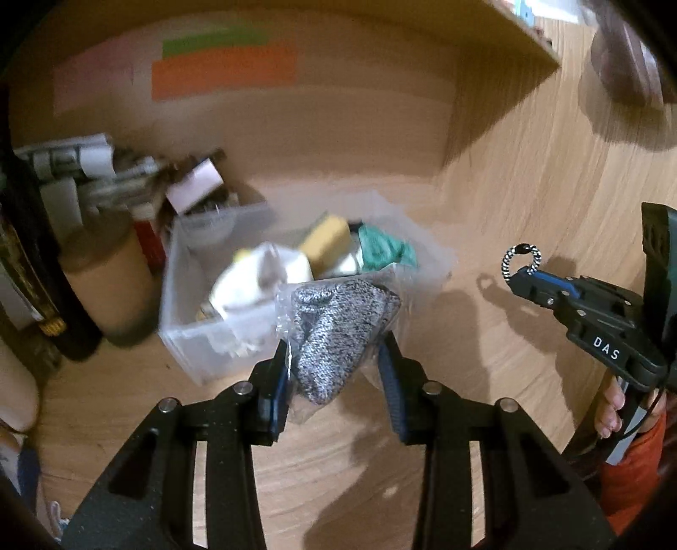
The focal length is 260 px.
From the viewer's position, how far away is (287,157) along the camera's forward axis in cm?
36.6

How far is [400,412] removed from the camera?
7.0 cm

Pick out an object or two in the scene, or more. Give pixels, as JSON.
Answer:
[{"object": "clear plastic bag", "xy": [338, 334]}, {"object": "brown cylinder", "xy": [114, 279]}, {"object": "clear plastic bin", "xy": [186, 339]}]

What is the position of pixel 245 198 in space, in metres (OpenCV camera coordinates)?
(-0.145, -0.117, 0.377)

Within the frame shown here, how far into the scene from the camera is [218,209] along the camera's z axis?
292 mm

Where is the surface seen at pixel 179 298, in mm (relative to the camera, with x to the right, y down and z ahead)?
(-122, 19, 172)

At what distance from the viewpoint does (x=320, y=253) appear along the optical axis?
24.4 centimetres

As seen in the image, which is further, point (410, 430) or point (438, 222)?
point (438, 222)

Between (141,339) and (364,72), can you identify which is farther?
(364,72)

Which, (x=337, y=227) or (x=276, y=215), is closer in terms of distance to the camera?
(x=337, y=227)

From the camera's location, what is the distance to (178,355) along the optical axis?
5.78 inches

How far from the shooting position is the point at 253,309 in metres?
0.161

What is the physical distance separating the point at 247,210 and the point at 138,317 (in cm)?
16.2

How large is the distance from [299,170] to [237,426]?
1.282ft

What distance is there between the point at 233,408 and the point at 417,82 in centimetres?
50.6

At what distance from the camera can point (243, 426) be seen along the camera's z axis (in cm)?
6.1

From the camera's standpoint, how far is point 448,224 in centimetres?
44.7

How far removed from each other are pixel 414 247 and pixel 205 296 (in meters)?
0.236
